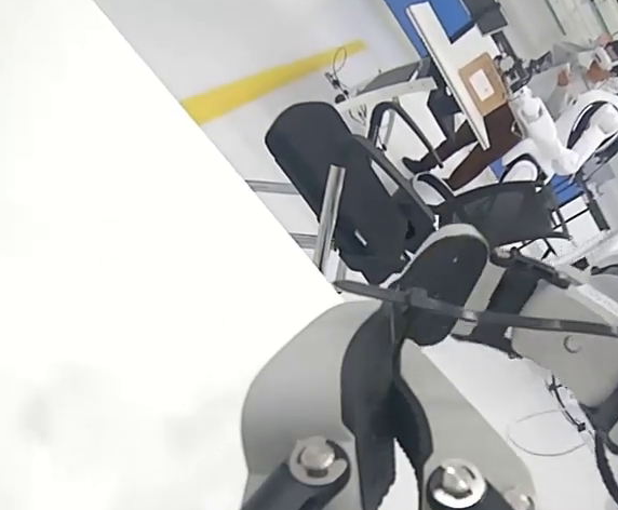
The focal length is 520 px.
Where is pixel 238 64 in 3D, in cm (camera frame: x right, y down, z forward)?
(-30.6, -84.5, 254.6)

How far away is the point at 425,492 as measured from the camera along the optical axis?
8.0 cm

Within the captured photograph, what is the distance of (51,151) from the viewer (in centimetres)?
44.2

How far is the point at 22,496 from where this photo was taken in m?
0.28

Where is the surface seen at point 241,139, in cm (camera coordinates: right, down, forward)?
(-25.3, -43.9, 216.6)

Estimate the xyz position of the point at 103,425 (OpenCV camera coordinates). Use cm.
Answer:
(-13.2, 10.9, 33.7)

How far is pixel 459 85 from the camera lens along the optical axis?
2.27m

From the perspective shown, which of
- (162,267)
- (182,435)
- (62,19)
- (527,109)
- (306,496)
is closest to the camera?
(306,496)

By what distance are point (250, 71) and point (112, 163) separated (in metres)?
2.25

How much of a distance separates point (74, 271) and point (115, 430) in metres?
0.12

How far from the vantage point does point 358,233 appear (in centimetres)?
124.5

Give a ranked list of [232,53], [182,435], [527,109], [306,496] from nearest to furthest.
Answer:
[306,496] < [182,435] < [527,109] < [232,53]

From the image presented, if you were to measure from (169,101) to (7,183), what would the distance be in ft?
0.84

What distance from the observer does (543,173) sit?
8.206ft

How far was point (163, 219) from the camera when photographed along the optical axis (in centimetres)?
49.9

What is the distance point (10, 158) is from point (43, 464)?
22.3 cm

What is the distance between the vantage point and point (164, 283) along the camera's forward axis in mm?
453

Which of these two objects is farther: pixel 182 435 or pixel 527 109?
pixel 527 109

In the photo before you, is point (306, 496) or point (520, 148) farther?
point (520, 148)

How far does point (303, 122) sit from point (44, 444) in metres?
1.10

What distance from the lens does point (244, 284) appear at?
53.6 cm

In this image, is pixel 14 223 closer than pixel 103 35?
Yes

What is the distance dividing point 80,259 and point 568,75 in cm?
253.3
